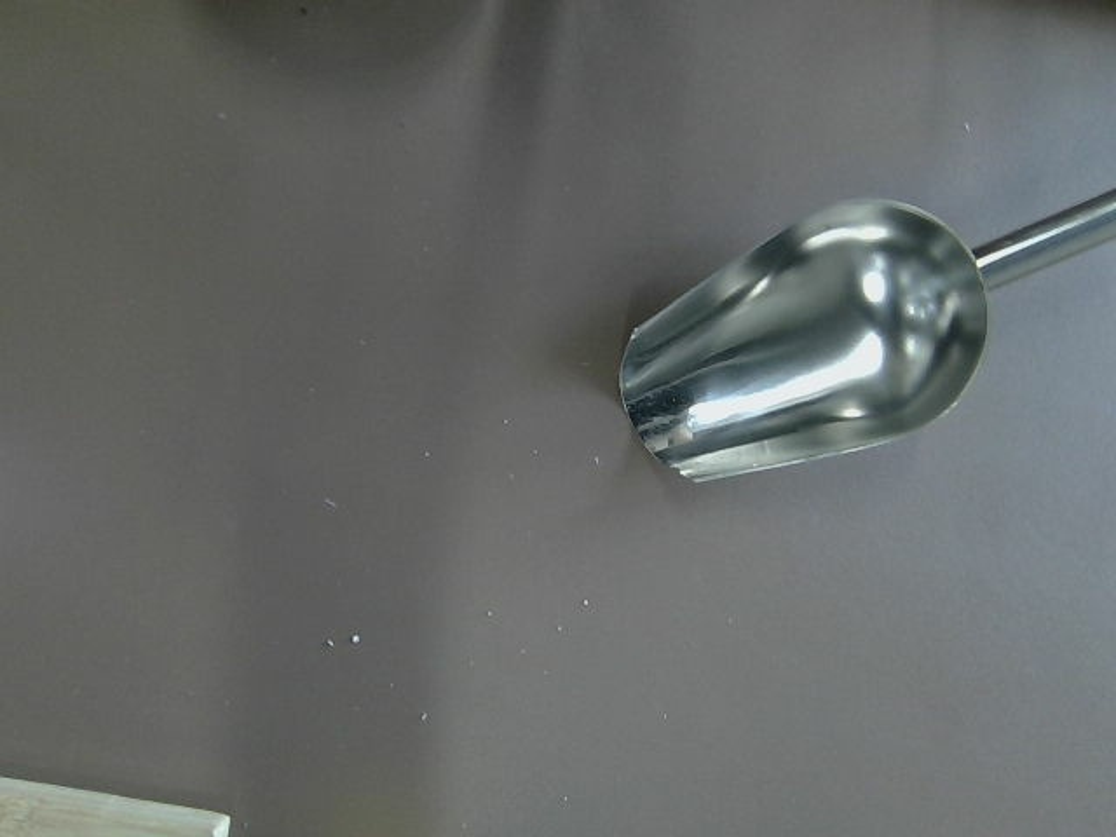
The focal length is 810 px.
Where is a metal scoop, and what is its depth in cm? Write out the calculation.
Location: (802, 342)
Endpoints: (825, 211), (930, 421)
Size in the image = √((930 - 825)² + (421 - 211)²) = 235 px
Actual size ≈ 10.0 cm
Depth = focal length · actual size / size in the image = 810 · 10.0 / 235 = 34.5 cm
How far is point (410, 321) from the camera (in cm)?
35.8
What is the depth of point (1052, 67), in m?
0.370
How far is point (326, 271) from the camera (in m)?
0.356
